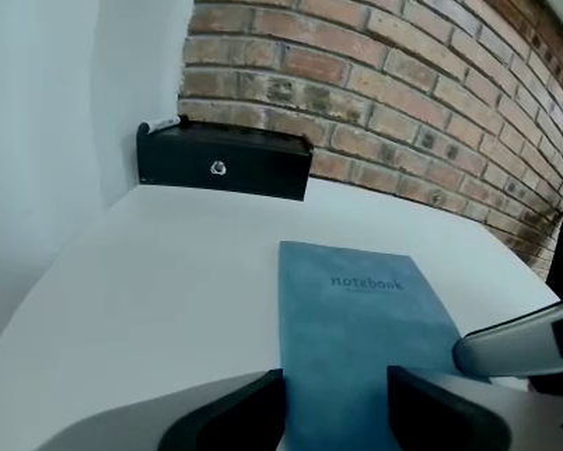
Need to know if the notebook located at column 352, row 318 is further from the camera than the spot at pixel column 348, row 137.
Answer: Nope.
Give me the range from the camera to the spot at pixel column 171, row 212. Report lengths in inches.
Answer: Around 9.6 in.
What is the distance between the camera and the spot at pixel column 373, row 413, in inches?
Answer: Around 2.9 in.
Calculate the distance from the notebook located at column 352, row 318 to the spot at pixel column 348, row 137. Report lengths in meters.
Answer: Around 0.387 m.
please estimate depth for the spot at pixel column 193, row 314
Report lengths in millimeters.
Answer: Around 134 mm.
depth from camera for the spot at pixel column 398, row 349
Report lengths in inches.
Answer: Around 3.8 in.
